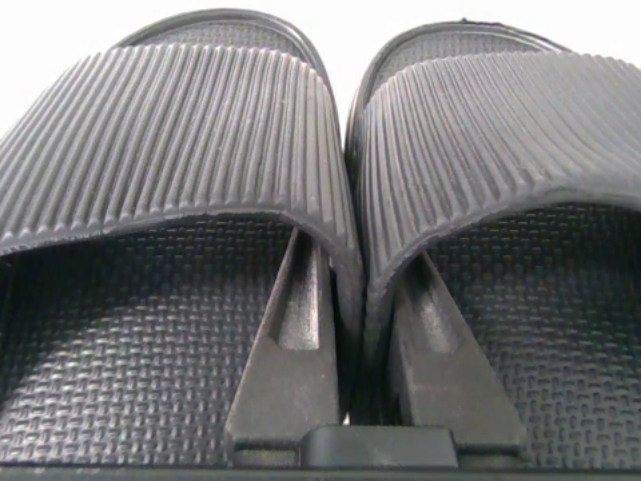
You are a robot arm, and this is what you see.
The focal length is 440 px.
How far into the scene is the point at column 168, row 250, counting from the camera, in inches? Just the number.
4.2
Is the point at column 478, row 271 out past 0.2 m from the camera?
no
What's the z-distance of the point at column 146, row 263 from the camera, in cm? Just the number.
10.6
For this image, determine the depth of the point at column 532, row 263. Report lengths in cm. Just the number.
10.8
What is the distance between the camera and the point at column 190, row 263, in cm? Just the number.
10.7
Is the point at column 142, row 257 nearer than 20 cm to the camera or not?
yes
